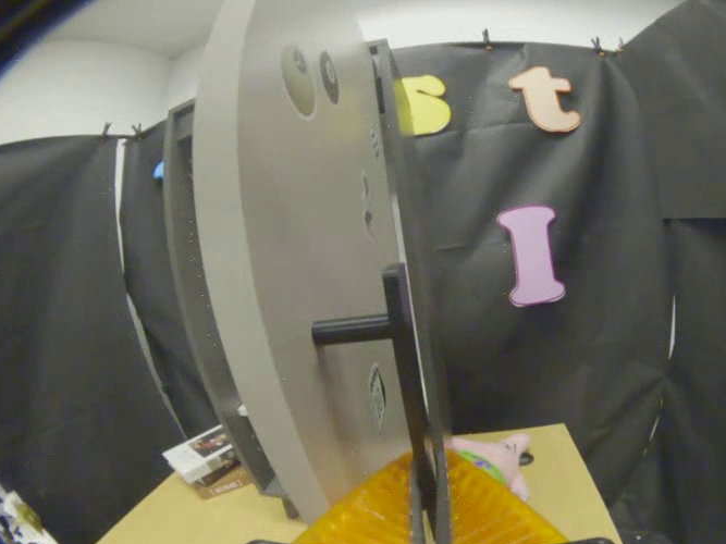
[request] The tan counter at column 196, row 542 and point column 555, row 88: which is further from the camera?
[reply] Point column 555, row 88.
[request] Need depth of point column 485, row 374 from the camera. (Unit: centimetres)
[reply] ~98.0cm.
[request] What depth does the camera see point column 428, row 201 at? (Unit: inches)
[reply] ~38.5in.
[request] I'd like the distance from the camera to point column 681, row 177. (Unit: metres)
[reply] ~0.667m.
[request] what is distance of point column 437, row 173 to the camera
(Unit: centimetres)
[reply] ~96.4cm.
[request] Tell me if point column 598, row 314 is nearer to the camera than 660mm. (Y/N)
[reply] N.
